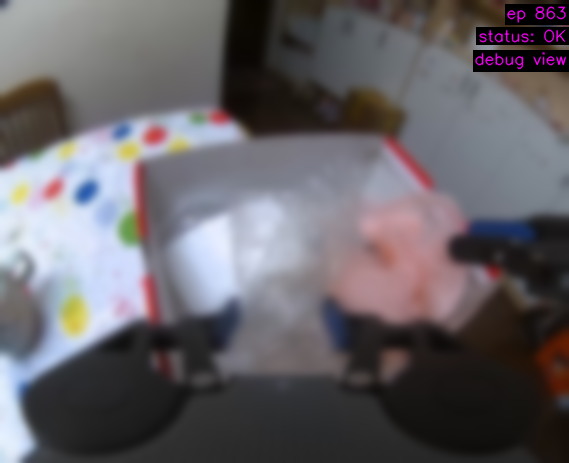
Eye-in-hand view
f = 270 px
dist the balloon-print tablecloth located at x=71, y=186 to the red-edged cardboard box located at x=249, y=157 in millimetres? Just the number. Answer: 276
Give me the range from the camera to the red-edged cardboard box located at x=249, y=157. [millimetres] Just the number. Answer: 238
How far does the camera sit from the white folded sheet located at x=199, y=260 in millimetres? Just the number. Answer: 216
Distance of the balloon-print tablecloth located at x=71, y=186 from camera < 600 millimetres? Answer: yes
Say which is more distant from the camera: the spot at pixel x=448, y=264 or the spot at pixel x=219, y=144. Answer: spot at pixel x=219, y=144
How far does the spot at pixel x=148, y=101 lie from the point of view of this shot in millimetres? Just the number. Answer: 925
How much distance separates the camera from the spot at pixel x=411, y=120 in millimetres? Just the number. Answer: 1472
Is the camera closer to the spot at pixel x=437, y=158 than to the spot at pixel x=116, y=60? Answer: no
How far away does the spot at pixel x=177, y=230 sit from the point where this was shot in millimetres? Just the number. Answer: 231
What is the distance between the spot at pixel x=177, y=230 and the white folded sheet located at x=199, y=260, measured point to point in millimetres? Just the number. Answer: 40
